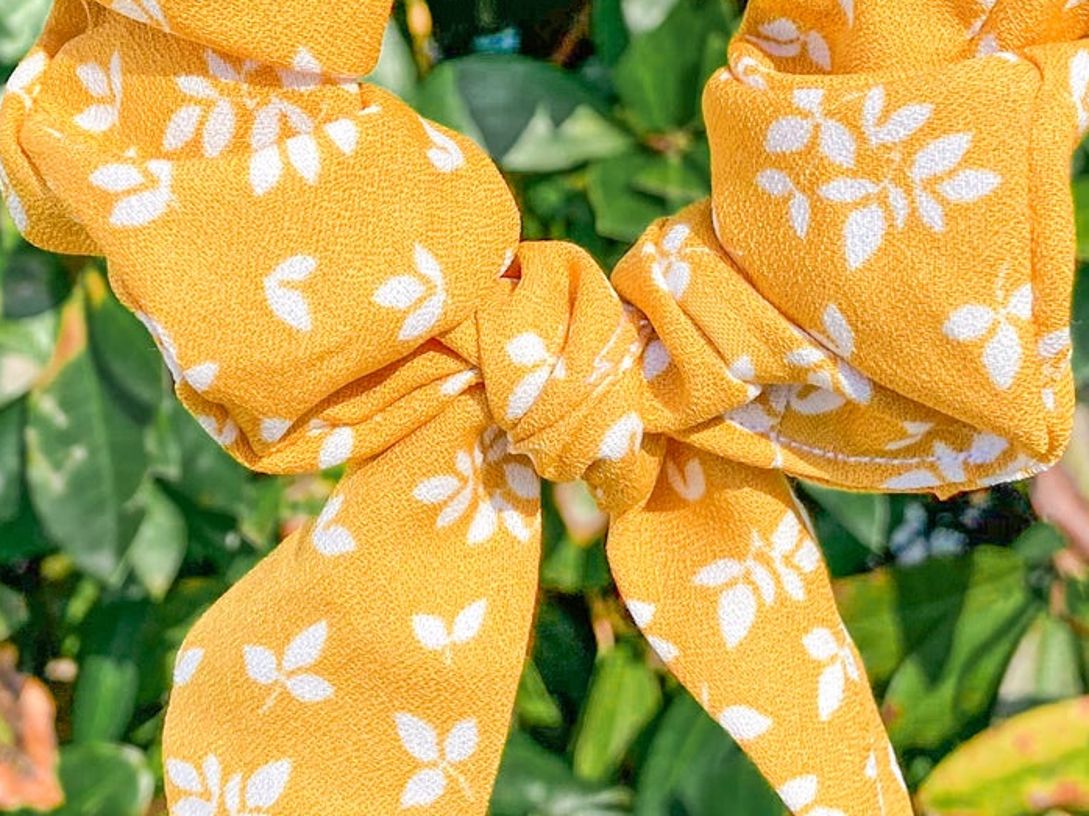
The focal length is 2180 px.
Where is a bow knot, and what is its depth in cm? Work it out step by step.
Position in the image: (567, 373)
Opposite edges: (520, 247), (618, 510)
Size in the image = sqrt((618 - 520)**2 + (510 - 247)**2) = 281 px
True size ~ 2.6 cm
Distance = focal length * true size / size in the image = 2180 * 2.6 / 281 = 20.2 cm
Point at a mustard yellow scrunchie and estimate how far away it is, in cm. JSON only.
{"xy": [500, 344], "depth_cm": 20.0}
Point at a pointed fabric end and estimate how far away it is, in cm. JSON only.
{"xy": [345, 771], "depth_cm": 20.6}
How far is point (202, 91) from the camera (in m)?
0.199
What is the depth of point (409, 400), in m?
0.207
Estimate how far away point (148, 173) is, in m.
0.196
